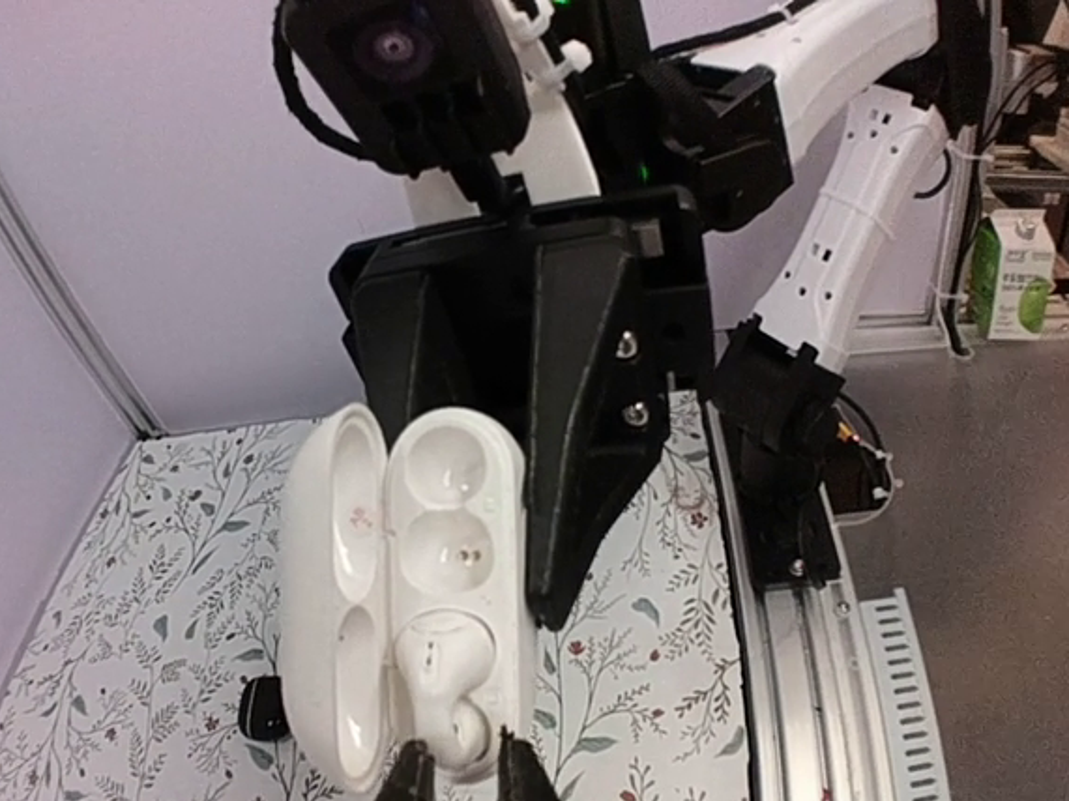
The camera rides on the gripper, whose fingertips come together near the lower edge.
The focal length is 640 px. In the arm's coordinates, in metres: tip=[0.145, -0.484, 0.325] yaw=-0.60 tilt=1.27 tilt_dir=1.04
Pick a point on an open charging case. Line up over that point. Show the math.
Open charging case: at (452, 562)
Going straight down, the gripper lands at: (466, 763)
Error right in the picture ≈ 0.001 m
Error up in the picture ≈ 0.031 m
Picture right, in the arm's axes = (cos(yaw), sin(yaw)) = (cos(-0.60), sin(-0.60)) = (0.825, -0.565)
Picture up, in the arm's axes = (-sin(yaw), cos(yaw)) = (0.565, 0.825)
Move = error right · picture right + error up · picture up = 0.001 · (0.825, -0.565) + 0.031 · (0.565, 0.825) = (0.018, 0.025) m
Goal = tip + move = (0.145, -0.484) + (0.018, 0.025) = (0.163, -0.459) m
Length of the move = √(0.018² + 0.025²) = 0.031 m
Lined up to begin with (within 0.02 m)? 0.031 ≥ 0.02, so no
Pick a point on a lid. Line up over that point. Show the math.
Lid: at (330, 581)
Going straight down, the gripper lands at: (466, 763)
Error right in the picture ≈ -0.016 m
Error up in the picture ≈ 0.022 m
Picture right, in the arm's axes = (cos(yaw), sin(yaw)) = (cos(-0.60), sin(-0.60)) = (0.825, -0.565)
Picture up, in the arm's axes = (-sin(yaw), cos(yaw)) = (0.565, 0.825)
Move = error right · picture right + error up · picture up = -0.016 · (0.825, -0.565) + 0.022 · (0.565, 0.825) = (-0.001, 0.027) m
Goal = tip + move = (0.145, -0.484) + (-0.001, 0.027) = (0.144, -0.457) m
Length of the move = √((-0.001)² + 0.027²) = 0.027 m
Lined up to begin with (within 0.02 m)? 0.027 ≥ 0.02, so no
